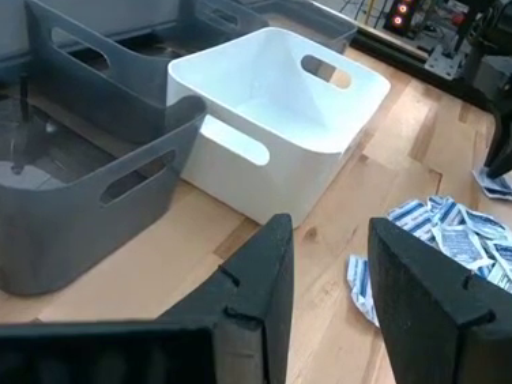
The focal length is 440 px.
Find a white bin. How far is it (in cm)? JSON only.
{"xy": [279, 113], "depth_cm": 47.9}
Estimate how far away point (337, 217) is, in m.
0.387
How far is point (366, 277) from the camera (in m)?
0.332
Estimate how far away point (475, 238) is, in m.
0.392
